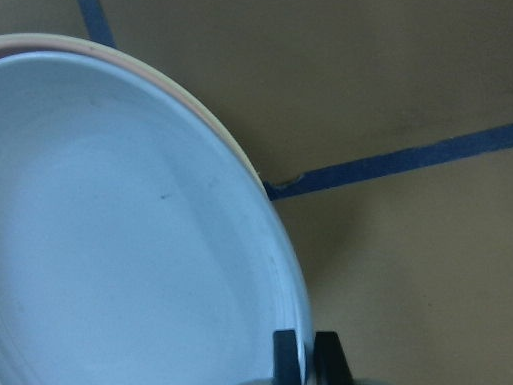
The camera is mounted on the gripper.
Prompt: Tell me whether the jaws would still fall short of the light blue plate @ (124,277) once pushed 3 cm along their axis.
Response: yes

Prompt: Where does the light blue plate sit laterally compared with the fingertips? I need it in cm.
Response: left by 7.8 cm

